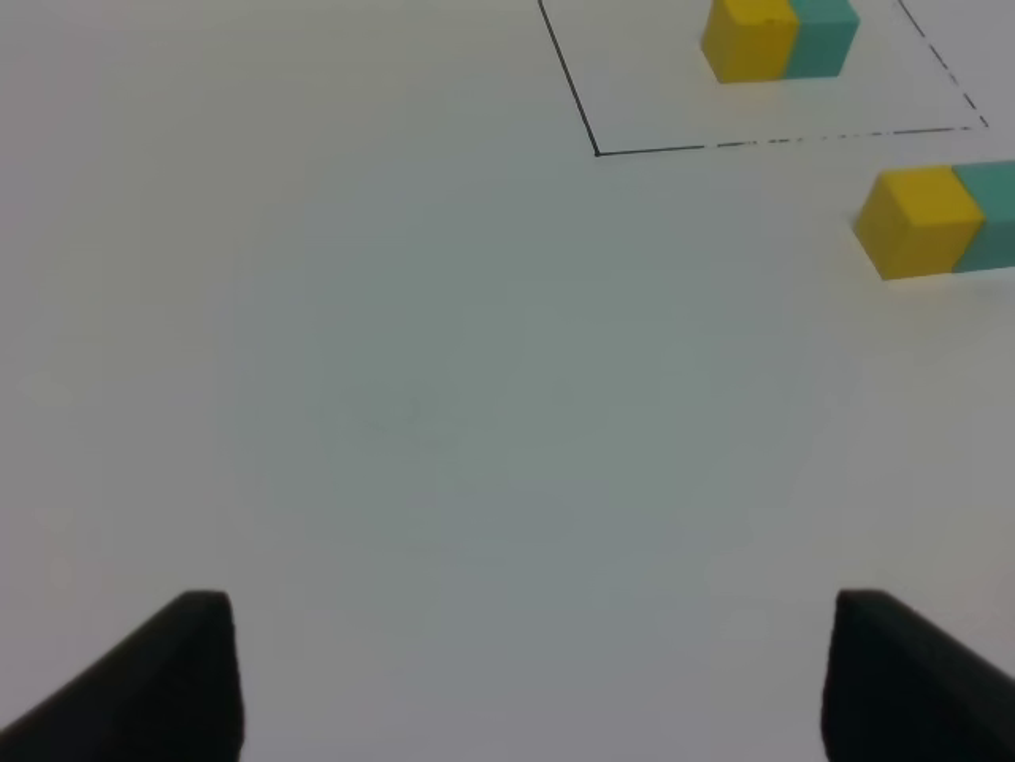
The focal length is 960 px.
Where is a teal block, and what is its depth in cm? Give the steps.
Location: (988, 183)
Opposite edges: (984, 164), (984, 269)
Size in the image = 269 - 164 = 105 px
True size ≈ 5.1 cm
Depth = focal length × true size / size in the image = 960 × 5.1 / 105 = 46.6 cm
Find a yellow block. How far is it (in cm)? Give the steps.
Location: (917, 223)
Opposite edges: (913, 168), (925, 274)
Size in the image = √((925 - 913)² + (274 - 168)²) = 107 px
True size ≈ 5.2 cm
Depth = focal length × true size / size in the image = 960 × 5.2 / 107 = 46.7 cm
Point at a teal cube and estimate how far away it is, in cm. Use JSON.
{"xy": [815, 38], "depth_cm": 55.0}
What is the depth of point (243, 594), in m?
0.35
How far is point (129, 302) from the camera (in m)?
0.44
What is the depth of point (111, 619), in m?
0.35
